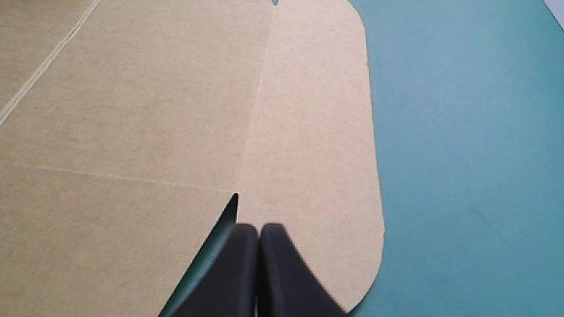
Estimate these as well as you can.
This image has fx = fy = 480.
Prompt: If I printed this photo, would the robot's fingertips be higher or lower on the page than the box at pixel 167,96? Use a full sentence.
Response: The robot's fingertips are lower in the photo.

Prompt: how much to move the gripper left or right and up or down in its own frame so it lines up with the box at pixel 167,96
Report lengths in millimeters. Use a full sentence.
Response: Move the gripper 74 millimeters to the left and 41 millimeters down.

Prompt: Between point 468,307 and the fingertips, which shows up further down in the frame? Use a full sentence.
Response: Point 468,307 is further down in the frame.

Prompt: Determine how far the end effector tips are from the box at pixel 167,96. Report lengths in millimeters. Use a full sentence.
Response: Measured at the fingertips, my distance to the box at pixel 167,96 is 295 millimeters.

